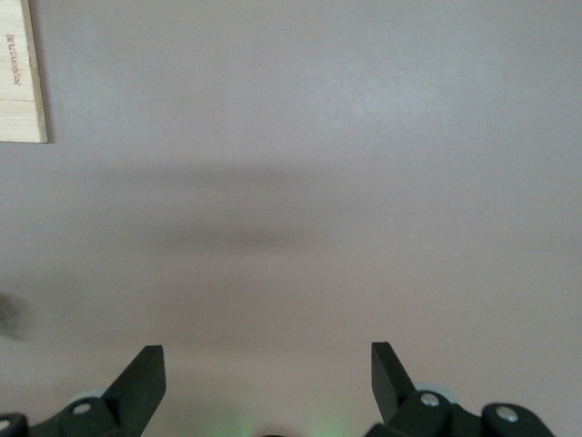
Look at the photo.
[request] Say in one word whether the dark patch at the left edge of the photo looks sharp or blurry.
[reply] Blurry
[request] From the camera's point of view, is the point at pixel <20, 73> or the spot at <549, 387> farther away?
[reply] the spot at <549, 387>
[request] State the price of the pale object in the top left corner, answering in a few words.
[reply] Can't tell from the photo
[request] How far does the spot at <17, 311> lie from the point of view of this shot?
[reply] 65.8 cm
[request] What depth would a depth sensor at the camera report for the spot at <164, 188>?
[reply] 57.9 cm
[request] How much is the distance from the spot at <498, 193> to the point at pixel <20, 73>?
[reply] 75.9 cm
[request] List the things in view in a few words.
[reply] Two black gripper fingers, a pale wood-like object with lettering, a plain greyish surface, a dark smudge
